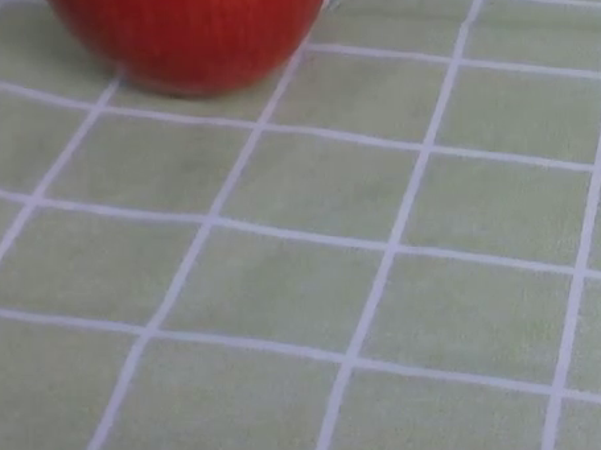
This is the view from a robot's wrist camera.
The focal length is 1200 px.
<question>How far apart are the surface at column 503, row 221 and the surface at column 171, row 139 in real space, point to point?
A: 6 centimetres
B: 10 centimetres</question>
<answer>B</answer>
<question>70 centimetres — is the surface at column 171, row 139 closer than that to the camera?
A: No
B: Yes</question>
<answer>B</answer>
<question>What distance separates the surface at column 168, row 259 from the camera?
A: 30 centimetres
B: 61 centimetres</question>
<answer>A</answer>
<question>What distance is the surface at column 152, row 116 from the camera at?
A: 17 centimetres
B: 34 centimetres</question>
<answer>B</answer>
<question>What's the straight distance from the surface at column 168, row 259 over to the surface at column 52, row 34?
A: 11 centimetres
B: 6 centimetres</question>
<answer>A</answer>
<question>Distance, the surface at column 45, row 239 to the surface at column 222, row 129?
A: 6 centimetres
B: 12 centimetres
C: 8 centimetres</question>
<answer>A</answer>
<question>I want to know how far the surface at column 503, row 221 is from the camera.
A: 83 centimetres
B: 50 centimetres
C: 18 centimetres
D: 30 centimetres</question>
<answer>D</answer>
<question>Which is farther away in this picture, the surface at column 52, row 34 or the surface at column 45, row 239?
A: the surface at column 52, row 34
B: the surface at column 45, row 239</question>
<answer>A</answer>
